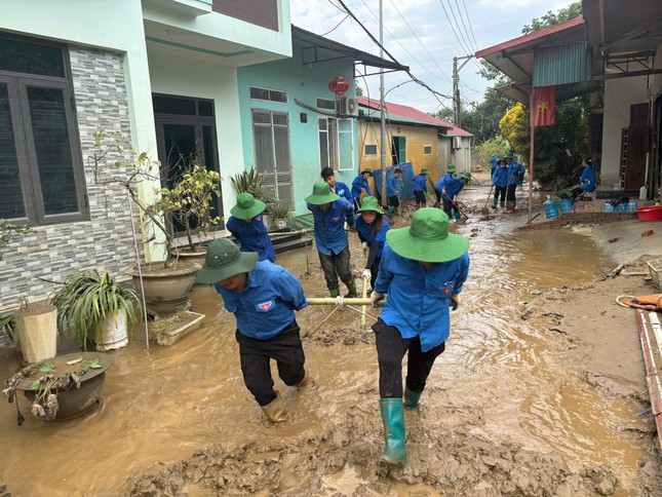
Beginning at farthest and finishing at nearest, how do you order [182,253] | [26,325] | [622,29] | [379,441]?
[622,29], [182,253], [26,325], [379,441]

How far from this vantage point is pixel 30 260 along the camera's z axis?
5203 millimetres

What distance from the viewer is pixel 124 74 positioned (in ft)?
19.9

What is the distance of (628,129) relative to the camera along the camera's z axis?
12.5 metres

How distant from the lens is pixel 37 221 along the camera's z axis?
533 cm

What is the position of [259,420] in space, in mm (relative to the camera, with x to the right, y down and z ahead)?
(-560, 1340, 3611)

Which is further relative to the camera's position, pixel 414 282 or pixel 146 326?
pixel 146 326

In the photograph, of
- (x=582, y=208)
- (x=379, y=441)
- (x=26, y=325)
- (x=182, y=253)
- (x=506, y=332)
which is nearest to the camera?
(x=379, y=441)

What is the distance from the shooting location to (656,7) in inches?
292

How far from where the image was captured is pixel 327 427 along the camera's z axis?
3432 mm

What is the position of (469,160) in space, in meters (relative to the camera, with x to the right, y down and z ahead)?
(9.66, -6.12, 32.31)

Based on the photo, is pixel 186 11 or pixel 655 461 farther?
pixel 186 11

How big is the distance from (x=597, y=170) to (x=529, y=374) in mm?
15261

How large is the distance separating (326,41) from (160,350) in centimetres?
805

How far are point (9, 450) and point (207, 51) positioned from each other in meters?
7.01

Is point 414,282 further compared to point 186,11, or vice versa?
point 186,11

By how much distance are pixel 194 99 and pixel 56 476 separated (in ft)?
23.1

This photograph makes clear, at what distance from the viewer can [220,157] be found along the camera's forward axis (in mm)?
9078

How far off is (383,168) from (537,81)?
15.6 ft

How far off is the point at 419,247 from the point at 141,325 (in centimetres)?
421

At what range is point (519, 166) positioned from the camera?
578 inches

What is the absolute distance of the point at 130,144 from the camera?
6191 millimetres

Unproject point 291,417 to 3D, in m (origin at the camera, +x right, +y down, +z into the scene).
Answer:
(-0.31, 1.32, 3.63)
